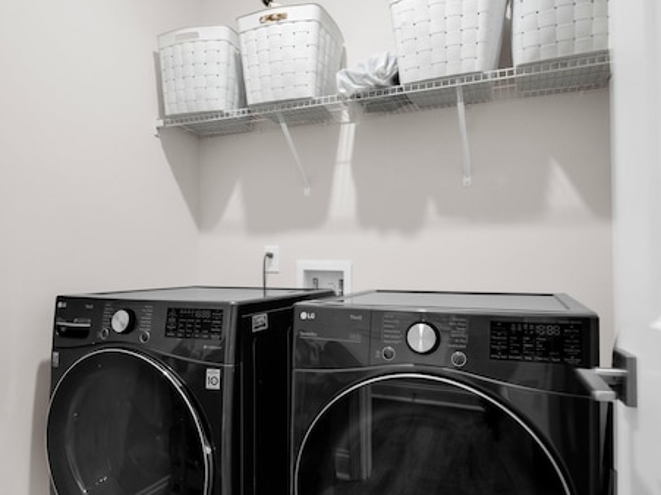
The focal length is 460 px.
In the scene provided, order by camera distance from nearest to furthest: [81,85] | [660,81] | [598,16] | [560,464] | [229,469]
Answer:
[660,81]
[560,464]
[229,469]
[598,16]
[81,85]

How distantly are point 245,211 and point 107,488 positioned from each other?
1.24 m

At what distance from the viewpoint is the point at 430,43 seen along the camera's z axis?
1.49 meters

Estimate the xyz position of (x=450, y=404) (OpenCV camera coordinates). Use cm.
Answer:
(26, 34, 96)

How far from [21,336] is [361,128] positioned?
145 cm

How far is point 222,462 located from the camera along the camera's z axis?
44.9 inches

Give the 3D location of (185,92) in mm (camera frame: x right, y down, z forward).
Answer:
(-584, -619, 1863)

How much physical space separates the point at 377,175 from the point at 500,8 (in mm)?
715

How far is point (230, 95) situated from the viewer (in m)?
1.87

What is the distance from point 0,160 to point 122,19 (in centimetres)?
80

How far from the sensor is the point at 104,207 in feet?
5.69

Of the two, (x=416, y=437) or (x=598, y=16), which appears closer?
(x=416, y=437)

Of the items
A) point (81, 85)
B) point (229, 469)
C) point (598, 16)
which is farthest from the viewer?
point (81, 85)

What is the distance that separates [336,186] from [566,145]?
0.88m

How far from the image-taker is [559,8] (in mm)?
1354

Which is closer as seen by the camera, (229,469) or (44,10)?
(229,469)

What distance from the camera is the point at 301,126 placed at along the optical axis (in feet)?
6.72

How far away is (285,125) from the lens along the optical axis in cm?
187

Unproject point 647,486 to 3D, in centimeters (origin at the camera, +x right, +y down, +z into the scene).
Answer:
(37, 28, 53)

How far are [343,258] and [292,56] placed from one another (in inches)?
31.8

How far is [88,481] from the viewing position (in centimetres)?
133

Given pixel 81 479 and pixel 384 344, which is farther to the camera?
pixel 81 479

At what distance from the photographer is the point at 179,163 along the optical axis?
2.13 metres
